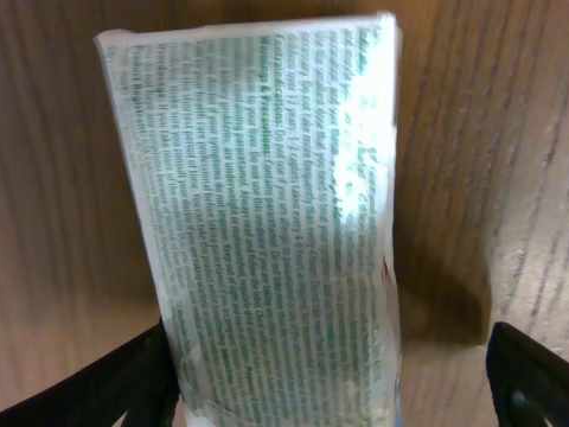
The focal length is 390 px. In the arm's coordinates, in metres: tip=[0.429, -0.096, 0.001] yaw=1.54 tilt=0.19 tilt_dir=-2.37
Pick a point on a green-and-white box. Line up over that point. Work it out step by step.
Green-and-white box: at (275, 214)
Where the gripper would land: (334, 353)
Offset right in the picture ≈ -0.009 m
Offset up in the picture ≈ 0.040 m
Picture right, in the arm's axes = (cos(yaw), sin(yaw)) = (cos(1.54), sin(1.54)) = (0.031, 1.000)
Picture up, in the arm's axes = (-sin(yaw), cos(yaw)) = (-1.000, 0.031)
Move = offset right × picture right + offset up × picture up = -0.009 × (0.031, 1.000) + 0.040 × (-1.000, 0.031) = (-0.040, -0.008) m
New position = tip + move = (0.429, -0.096) + (-0.040, -0.008) = (0.389, -0.104) m
Distance to move = √((-0.040)² + (-0.008)²) = 0.041 m
Already lined up (within 0.02 m)? 0.041 ≥ 0.02, so no
